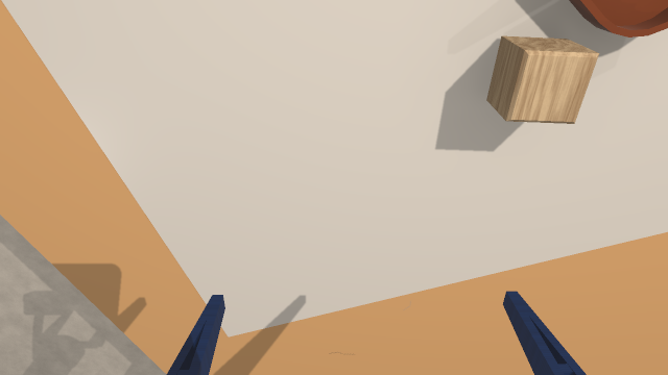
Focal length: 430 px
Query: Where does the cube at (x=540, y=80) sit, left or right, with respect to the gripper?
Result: Right.
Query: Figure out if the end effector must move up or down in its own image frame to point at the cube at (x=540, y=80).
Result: Up.
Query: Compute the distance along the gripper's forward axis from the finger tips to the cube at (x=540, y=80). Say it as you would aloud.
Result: Six centimetres.
